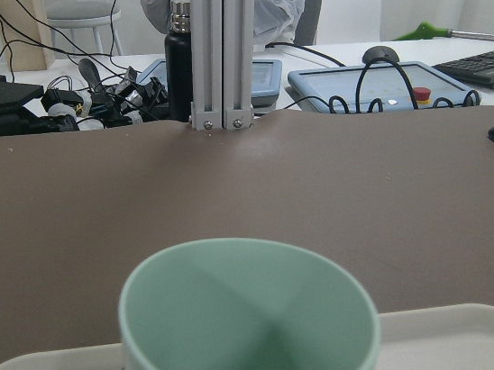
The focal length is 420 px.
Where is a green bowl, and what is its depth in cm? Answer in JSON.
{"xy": [224, 302], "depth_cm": 17.1}
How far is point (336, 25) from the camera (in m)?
2.075
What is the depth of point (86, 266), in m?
0.290
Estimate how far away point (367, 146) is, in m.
0.432
